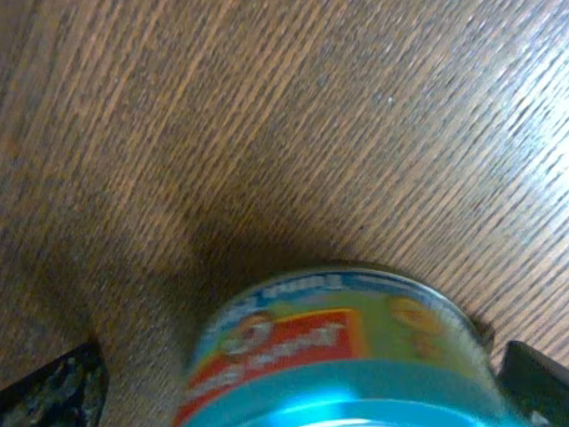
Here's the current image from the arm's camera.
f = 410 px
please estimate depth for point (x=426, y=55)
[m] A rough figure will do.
Around 0.07 meters.
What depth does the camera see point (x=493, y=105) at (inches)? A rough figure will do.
Point (x=493, y=105) sits about 3 inches away.
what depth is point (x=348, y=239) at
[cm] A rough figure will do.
9 centimeters, roughly.
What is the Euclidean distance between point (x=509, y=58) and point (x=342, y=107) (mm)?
I'd say 32 millimeters.
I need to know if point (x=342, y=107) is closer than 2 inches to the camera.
Nope.
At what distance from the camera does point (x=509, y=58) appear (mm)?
About 71 millimeters.
